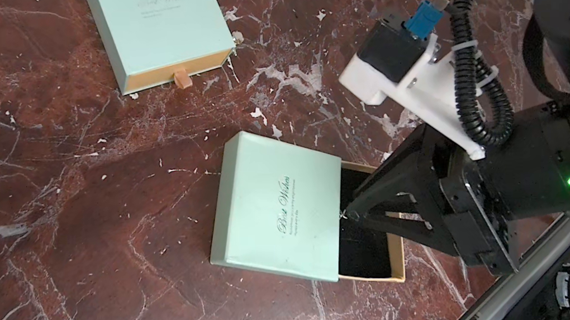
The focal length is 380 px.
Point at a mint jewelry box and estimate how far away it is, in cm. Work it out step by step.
Position in the image: (283, 232)
Edges: (304, 277), (323, 153)
Size in pixels = √((323 - 304)² + (277 - 153)²) = 125 px
True size ≈ 9.1 cm
Depth = focal length · true size / size in pixels = 380 · 9.1 / 125 = 27.7 cm
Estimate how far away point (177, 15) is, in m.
0.29
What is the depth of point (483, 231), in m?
0.20
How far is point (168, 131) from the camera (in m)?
0.30
